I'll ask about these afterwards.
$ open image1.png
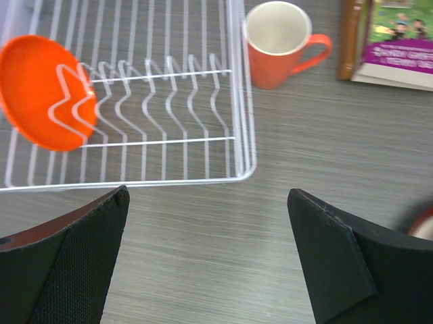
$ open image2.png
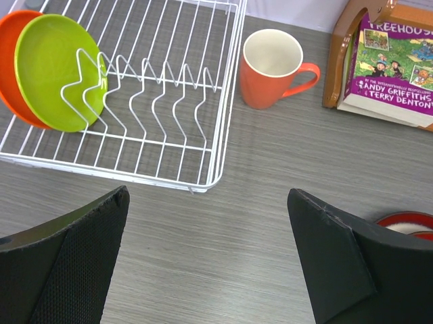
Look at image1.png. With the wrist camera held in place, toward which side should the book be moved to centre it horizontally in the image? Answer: left
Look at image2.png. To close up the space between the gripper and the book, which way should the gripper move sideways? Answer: right
